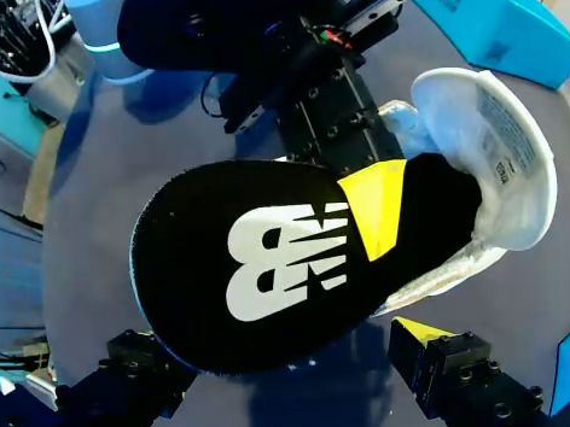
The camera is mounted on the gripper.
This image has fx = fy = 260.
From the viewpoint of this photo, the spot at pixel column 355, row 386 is 16.5 centimeters away.
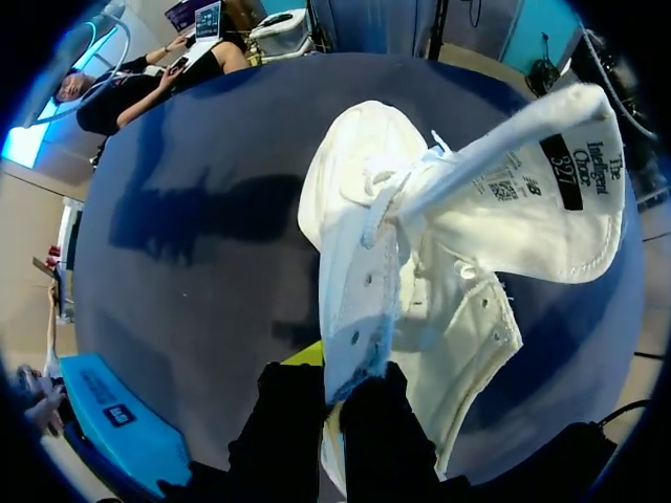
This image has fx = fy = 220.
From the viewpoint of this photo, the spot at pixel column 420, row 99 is 21.3 centimeters away.
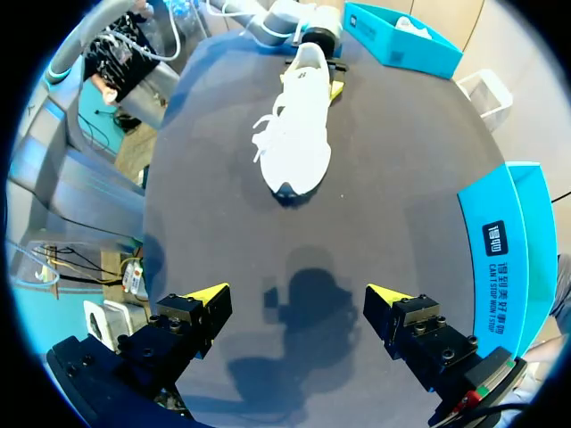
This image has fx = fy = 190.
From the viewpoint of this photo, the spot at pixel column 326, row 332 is 24.1 centimeters away.
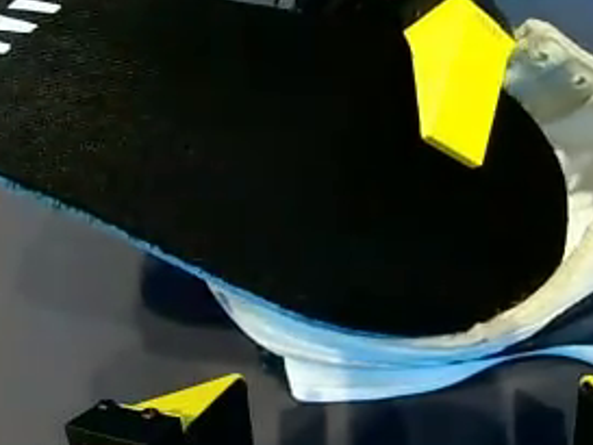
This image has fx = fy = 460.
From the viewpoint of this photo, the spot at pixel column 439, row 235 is 10.1 centimeters away.
